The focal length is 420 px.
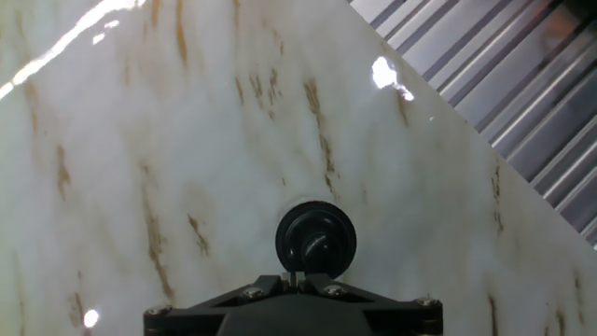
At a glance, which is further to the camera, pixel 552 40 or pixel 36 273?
pixel 552 40

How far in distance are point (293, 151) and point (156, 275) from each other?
18.7cm

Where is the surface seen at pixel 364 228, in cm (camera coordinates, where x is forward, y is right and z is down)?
(44.1, 6.6, 6.7)

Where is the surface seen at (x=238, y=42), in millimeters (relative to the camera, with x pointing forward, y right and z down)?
(439, -66, -127)

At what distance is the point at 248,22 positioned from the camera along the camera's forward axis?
44.0cm

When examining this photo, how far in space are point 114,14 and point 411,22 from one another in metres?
0.310

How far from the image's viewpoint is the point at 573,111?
1.514 ft

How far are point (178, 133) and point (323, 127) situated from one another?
0.490 ft

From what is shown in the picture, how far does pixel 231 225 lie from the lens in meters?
0.433

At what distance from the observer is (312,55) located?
1.454 ft

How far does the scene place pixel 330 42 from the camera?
0.445 metres

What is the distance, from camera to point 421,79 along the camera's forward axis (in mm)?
449

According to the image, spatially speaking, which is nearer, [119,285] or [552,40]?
[119,285]

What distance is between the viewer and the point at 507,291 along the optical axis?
44.7 centimetres

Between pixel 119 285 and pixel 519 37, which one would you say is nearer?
pixel 119 285

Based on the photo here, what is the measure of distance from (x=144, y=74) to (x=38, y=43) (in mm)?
109

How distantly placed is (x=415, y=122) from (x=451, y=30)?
108 mm

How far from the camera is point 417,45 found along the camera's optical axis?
1.483ft

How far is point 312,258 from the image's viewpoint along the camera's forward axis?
26.5cm

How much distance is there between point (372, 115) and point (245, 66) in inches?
5.61

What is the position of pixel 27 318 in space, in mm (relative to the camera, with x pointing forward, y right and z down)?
(419, -272, 153)
